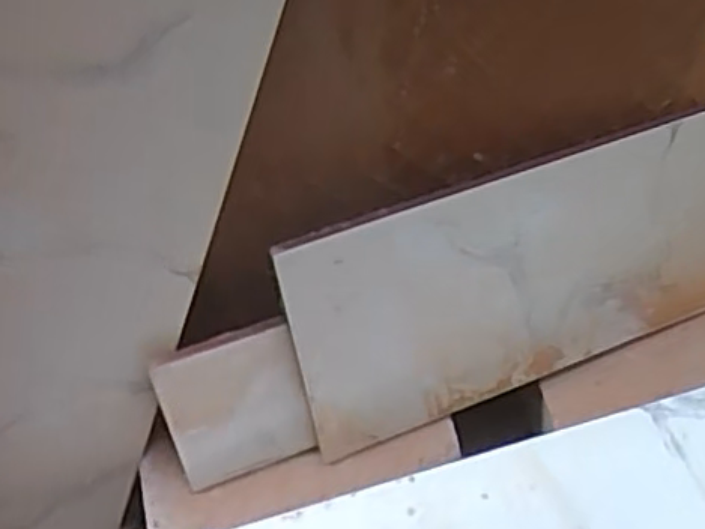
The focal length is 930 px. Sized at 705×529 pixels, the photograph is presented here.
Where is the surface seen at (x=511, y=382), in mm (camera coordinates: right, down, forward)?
(103, 76, 590)

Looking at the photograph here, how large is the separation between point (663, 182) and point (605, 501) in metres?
0.190

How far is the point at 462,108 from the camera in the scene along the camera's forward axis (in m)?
0.487

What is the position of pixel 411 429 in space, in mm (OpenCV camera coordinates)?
(37, 104, 581)

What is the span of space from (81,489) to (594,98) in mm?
380

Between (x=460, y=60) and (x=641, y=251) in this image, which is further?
(x=641, y=251)

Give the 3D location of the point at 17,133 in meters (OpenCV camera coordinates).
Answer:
(-0.136, -0.053, 0.392)

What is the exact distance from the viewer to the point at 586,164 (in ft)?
1.678

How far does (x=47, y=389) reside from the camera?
0.500 m

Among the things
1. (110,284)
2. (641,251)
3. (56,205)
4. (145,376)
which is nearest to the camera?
(56,205)

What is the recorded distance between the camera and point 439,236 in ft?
1.657

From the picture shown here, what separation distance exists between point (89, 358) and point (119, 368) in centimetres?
1.8

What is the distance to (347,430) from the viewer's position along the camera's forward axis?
1.853 ft

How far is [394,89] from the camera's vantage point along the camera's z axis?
469 mm

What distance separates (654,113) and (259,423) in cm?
29.2

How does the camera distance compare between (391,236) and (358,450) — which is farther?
(358,450)

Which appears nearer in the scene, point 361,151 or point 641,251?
point 361,151

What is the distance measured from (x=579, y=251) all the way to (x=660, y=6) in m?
0.149

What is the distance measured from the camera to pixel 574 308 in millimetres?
577

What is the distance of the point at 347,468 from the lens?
1.886ft

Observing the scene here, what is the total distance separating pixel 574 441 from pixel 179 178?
0.279 meters

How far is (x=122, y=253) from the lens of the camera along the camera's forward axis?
456mm

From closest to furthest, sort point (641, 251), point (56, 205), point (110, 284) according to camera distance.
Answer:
point (56, 205), point (110, 284), point (641, 251)
